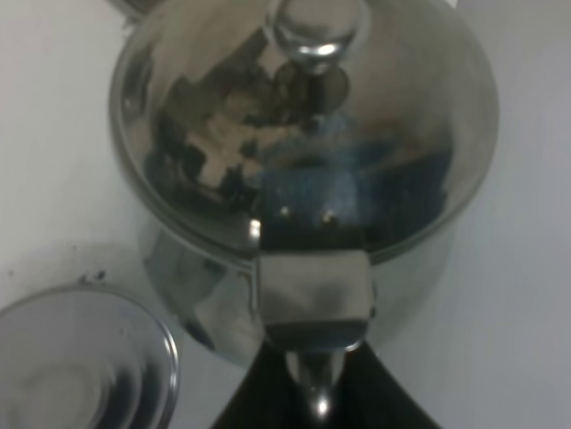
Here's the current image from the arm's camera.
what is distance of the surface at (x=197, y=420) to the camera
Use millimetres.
Around 258 mm.

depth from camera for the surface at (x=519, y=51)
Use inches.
Around 13.8 in.

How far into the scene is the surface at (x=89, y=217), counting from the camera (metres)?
Around 0.205 m.

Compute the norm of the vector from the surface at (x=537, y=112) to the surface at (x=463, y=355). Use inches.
Around 6.1 in.

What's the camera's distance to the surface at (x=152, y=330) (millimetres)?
Around 227 mm.

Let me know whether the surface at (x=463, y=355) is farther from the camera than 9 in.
Yep.

